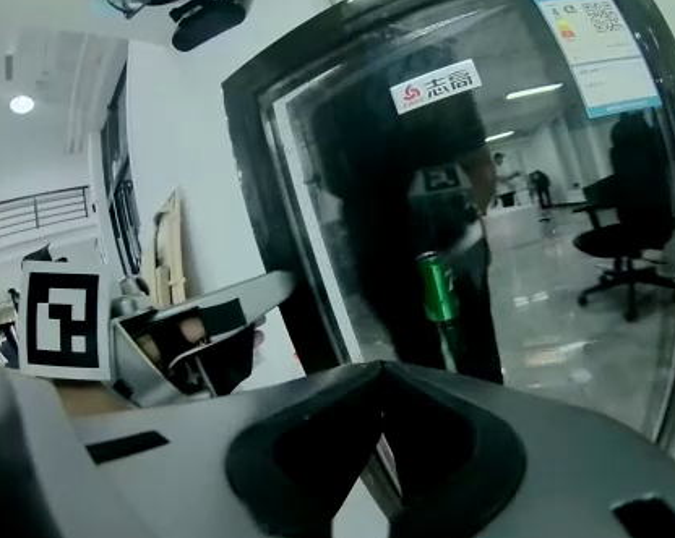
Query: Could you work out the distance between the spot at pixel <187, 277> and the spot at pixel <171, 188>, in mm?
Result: 634 millimetres
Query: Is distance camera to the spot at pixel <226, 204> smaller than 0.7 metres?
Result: no
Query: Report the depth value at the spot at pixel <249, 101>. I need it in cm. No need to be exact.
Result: 18 centimetres
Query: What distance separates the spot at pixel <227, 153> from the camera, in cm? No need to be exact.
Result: 113 centimetres
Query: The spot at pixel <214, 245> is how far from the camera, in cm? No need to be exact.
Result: 135 centimetres
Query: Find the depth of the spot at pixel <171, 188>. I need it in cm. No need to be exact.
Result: 159 centimetres
